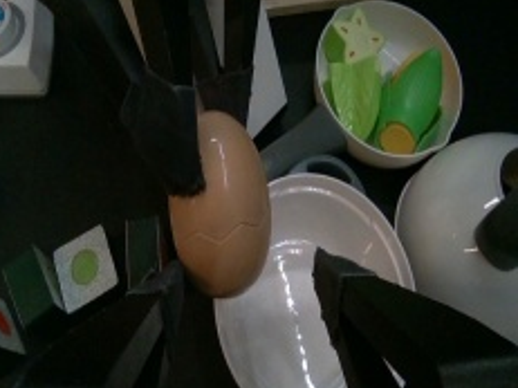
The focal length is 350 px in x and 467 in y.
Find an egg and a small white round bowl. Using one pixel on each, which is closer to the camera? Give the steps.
Egg: pixel (223, 234), depth ≈ 13.0 cm
Small white round bowl: pixel (407, 32), depth ≈ 29.2 cm
Depths: 13.0 < 29.2
Closer: egg
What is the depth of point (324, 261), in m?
0.133
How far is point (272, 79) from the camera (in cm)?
26.1
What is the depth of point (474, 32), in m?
0.323
